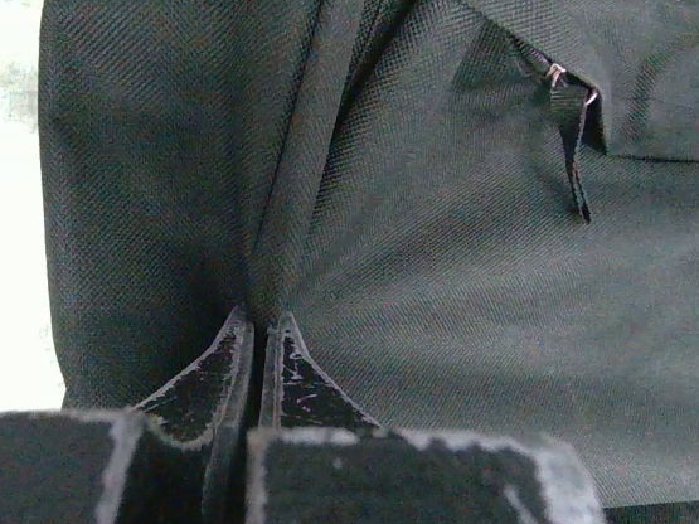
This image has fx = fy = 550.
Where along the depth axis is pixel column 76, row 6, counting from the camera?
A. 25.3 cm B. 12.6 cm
B
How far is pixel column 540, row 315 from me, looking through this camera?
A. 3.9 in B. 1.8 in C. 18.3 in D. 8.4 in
D
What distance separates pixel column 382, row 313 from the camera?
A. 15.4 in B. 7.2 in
B
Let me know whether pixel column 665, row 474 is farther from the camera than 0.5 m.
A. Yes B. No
B
